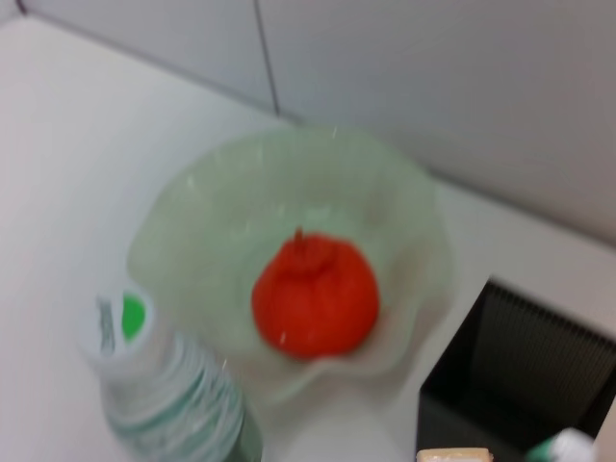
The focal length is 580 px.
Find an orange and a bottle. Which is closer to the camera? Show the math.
Orange: at (314, 297), depth ~ 36.7 cm
Bottle: at (164, 403), depth ~ 25.0 cm
Comparison: 25.0 < 36.7
Answer: bottle
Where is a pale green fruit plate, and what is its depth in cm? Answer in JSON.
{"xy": [404, 202], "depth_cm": 41.9}
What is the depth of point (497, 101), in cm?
39.5
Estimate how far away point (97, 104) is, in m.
0.60
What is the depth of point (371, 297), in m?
0.38
